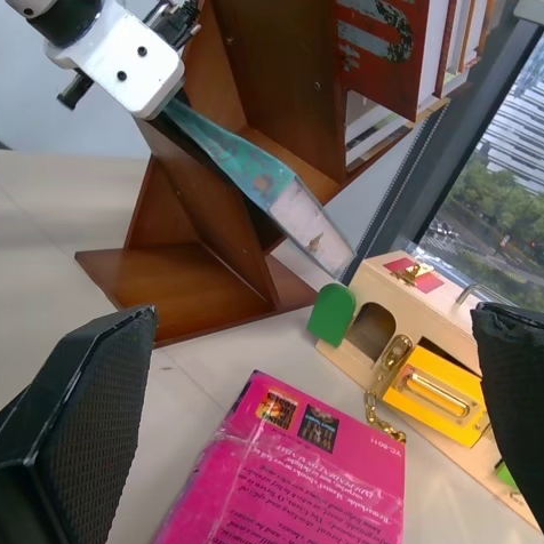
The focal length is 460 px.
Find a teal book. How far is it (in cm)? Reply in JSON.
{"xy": [256, 174], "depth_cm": 28.1}
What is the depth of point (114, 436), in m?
0.078
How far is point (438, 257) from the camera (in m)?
0.889
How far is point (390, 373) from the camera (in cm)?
43.8
